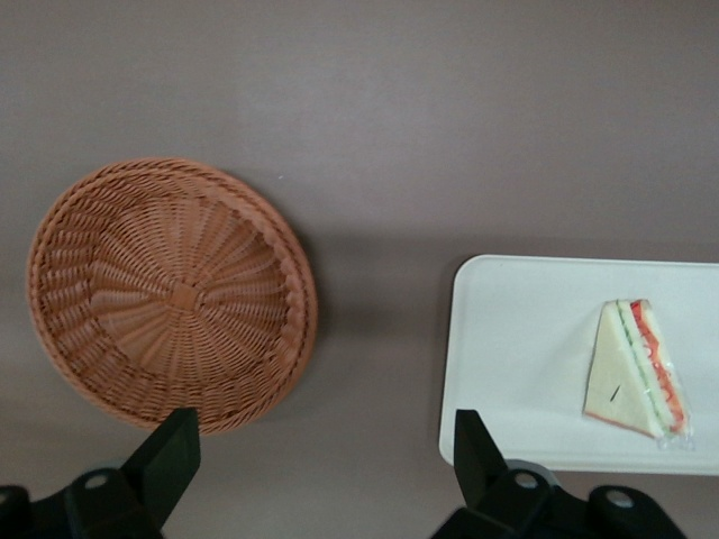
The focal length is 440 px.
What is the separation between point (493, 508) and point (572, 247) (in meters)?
0.440

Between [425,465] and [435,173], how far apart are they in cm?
35.4

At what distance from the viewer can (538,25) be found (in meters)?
0.424

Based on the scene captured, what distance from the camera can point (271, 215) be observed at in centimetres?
40.7

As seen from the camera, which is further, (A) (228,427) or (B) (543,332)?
(B) (543,332)

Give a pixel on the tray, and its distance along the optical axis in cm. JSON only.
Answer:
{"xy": [504, 358], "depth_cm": 50.5}

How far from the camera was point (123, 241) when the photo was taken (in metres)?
0.462

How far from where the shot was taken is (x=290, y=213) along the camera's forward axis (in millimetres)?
466

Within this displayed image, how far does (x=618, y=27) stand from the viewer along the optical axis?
0.424m

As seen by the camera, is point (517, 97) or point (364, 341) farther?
point (364, 341)

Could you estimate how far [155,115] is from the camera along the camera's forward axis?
0.443m

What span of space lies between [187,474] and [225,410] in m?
0.358

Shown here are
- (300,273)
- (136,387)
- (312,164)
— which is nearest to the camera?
(300,273)

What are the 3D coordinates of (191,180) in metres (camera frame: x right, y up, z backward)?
(-0.161, 0.089, -0.408)

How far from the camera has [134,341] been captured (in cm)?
49.0

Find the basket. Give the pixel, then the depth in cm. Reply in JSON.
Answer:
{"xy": [169, 292], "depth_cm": 47.7}

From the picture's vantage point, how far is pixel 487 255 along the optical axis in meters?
0.474

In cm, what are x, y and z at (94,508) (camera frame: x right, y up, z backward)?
(-5.8, -5.0, -9.4)

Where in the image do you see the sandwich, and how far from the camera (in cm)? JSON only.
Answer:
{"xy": [638, 370], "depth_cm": 44.5}

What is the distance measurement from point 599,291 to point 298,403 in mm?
370
